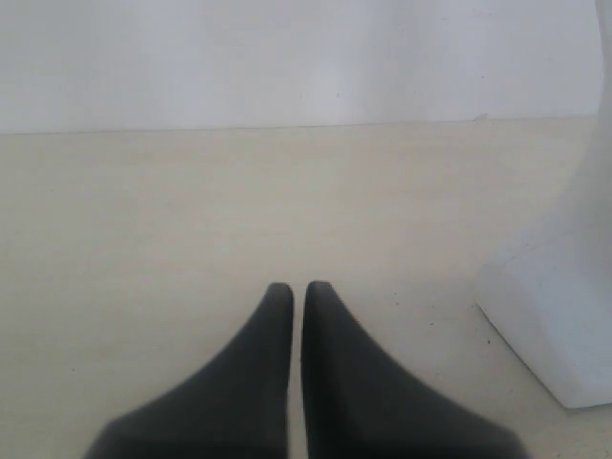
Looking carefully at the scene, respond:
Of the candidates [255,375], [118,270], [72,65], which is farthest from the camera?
[72,65]

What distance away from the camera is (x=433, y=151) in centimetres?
47.4

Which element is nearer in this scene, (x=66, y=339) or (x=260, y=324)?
(x=260, y=324)

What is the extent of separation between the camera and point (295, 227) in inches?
14.26

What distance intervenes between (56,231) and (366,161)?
27.5cm

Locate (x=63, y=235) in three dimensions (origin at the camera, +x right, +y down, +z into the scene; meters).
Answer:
(-0.183, 0.021, 0.361)

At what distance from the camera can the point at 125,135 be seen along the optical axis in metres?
0.521

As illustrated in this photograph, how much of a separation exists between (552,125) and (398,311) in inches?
13.97

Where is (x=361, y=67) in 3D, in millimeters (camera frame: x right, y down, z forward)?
(62, -150, 502)

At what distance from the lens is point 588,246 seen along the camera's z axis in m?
0.224

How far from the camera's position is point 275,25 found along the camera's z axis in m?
0.472

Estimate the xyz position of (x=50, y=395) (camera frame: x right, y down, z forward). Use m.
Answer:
(-0.128, 0.094, 0.240)

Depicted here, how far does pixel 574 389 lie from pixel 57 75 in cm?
50.8

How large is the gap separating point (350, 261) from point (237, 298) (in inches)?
3.22

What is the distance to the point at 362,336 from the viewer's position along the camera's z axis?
8.9 centimetres

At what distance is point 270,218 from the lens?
1.225ft

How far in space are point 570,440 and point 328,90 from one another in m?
0.391

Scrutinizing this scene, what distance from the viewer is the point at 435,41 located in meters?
0.495

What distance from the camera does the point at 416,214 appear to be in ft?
1.229

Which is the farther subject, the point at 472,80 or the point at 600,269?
the point at 472,80

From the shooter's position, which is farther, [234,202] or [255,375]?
[234,202]

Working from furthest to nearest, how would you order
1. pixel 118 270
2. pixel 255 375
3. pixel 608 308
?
pixel 118 270
pixel 608 308
pixel 255 375

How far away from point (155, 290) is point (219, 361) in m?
0.245
